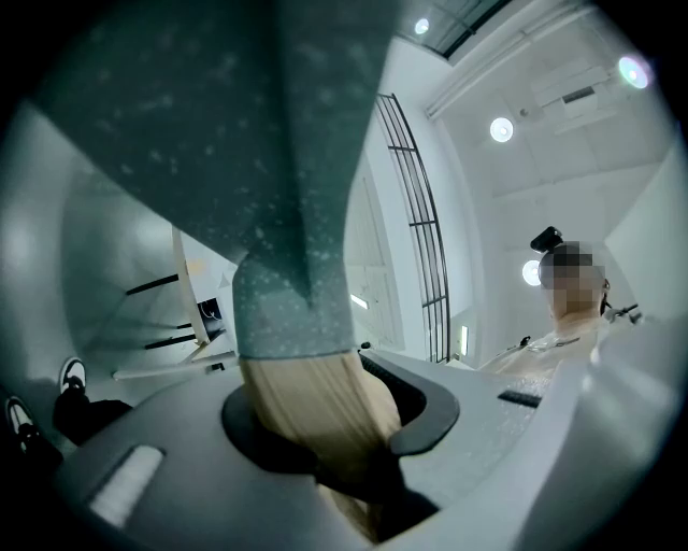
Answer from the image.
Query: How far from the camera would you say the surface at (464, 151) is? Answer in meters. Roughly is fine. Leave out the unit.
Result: 2.7
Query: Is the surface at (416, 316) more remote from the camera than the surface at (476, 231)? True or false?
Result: false
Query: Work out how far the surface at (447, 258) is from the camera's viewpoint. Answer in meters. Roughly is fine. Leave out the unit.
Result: 3.0
